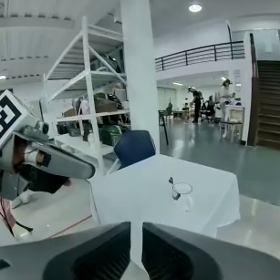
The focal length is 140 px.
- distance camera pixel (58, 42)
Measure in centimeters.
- Approx. 285.0 cm
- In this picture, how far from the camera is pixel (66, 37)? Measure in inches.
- Approx. 109.0 in
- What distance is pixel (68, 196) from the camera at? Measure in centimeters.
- Approx. 171.4 cm
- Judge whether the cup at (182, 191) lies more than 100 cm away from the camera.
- No
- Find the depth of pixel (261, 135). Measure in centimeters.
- Approx. 227.2 cm
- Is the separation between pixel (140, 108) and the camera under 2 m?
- Yes
